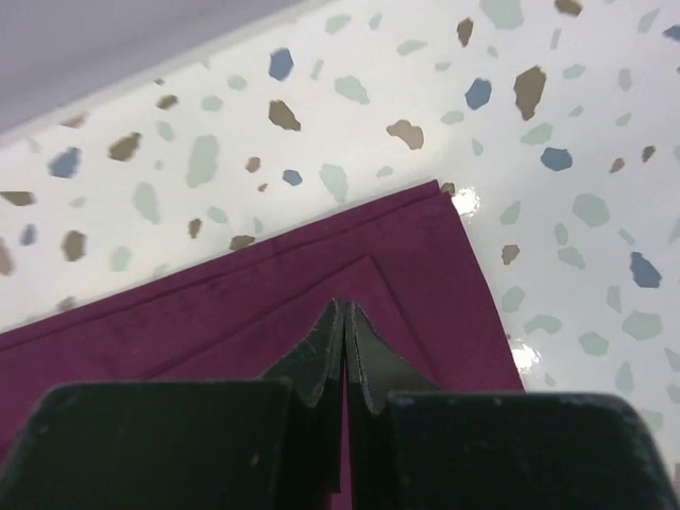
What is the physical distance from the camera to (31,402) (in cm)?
21.3

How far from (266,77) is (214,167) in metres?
0.05

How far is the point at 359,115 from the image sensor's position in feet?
0.69

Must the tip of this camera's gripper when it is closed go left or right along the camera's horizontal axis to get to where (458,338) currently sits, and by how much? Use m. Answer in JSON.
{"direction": "right", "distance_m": 0.057}

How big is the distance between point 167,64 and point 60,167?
0.08 meters

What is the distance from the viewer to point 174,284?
0.21 m

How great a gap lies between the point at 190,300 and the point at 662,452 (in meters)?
0.26

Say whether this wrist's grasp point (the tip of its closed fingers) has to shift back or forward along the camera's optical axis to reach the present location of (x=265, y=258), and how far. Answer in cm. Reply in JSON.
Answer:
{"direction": "forward", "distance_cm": 6.1}

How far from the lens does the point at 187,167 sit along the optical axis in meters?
0.21

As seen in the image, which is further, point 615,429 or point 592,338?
point 592,338

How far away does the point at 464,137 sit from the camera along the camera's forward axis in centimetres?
21.0

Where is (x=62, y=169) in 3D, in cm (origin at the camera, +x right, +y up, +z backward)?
(-14.6, 4.7, -21.1)

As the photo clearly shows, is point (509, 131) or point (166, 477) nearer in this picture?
point (166, 477)

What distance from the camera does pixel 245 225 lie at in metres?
0.21

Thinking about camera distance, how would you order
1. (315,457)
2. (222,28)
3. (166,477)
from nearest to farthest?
(166,477) → (315,457) → (222,28)

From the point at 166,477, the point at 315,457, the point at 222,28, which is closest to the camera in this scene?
the point at 166,477

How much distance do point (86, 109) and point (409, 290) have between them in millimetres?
188

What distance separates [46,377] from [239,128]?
0.16 meters

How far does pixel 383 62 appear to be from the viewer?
208 millimetres

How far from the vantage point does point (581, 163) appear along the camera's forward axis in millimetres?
210

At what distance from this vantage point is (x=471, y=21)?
0.681 ft

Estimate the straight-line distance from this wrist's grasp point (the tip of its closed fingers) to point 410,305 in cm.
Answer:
7.1

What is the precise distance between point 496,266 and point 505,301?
0.061 feet

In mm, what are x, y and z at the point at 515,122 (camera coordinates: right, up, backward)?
(84, 70, -209)

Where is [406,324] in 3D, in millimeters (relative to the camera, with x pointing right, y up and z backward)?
(29, -32, -212)

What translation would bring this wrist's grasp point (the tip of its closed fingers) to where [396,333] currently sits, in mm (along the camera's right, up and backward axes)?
(26, -18, -63)

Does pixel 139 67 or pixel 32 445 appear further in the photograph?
pixel 139 67
